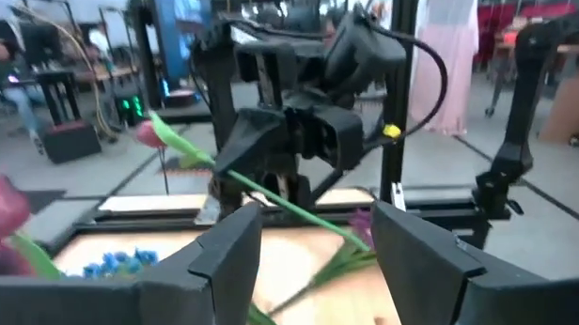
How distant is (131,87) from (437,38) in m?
4.401

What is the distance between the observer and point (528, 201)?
2.304 metres

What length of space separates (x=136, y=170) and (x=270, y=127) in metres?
3.484

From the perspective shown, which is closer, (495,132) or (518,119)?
(518,119)

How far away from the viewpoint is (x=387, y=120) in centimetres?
61.1

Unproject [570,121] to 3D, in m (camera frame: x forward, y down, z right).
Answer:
(3.211, -0.434, 2.980)

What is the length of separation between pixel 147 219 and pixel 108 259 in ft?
0.642

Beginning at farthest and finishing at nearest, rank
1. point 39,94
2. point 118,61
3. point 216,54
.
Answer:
point 118,61 > point 39,94 > point 216,54

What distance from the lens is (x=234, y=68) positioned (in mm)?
595

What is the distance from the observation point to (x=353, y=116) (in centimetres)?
29.9

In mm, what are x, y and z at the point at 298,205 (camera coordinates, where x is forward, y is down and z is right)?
(348, 49, 10)

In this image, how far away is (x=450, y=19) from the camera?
3.326m

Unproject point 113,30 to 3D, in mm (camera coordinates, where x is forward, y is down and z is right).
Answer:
(4479, -1950, -2605)

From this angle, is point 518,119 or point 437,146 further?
point 437,146

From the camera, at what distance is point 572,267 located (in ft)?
5.422

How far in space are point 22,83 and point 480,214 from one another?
4.747 meters

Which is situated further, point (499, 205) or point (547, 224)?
point (547, 224)

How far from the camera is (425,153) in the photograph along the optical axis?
3285 millimetres

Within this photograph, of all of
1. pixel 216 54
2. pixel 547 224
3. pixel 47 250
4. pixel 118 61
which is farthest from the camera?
pixel 118 61

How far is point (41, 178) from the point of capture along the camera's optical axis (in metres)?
3.224

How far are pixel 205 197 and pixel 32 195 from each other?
301.1 cm

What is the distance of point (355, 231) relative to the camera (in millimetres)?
630

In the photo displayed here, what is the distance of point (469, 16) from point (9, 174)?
5343 mm
